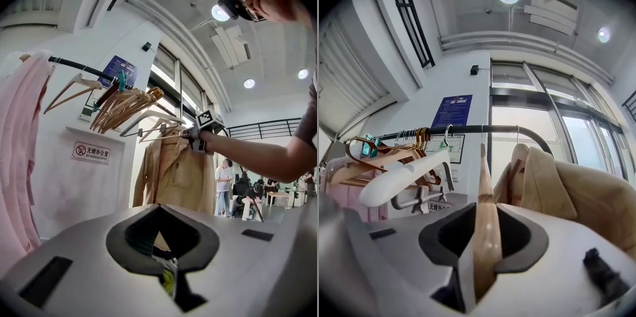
[INFO] distance between the rack bar at x=468, y=130 and the surface at x=456, y=176: 33.6 centimetres.
[INFO] distance camera to the surface at x=470, y=85: 90.2 centimetres.
[INFO] the rack bar at x=468, y=130 depth: 28.8 centimetres.
[INFO] the surface at x=516, y=78 depth estimate: 165.5 centimetres.
[INFO] far object the surface at x=506, y=79 vs the surface at x=490, y=92: The surface at x=506, y=79.
[INFO] viewer distance to the surface at x=476, y=151: 58.6 centimetres.
[INFO] lens-to-surface at x=456, y=176 distance: 54.4 centimetres.
